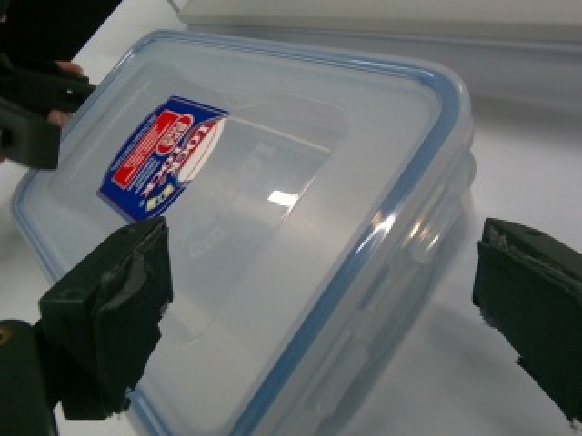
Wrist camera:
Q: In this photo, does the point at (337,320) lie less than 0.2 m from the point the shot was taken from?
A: yes
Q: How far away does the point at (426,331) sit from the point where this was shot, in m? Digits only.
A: 0.143
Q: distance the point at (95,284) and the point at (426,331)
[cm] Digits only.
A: 11.6
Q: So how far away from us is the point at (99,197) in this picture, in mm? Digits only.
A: 158
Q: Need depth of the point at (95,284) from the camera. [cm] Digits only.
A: 6.7
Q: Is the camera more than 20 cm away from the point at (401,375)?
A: no
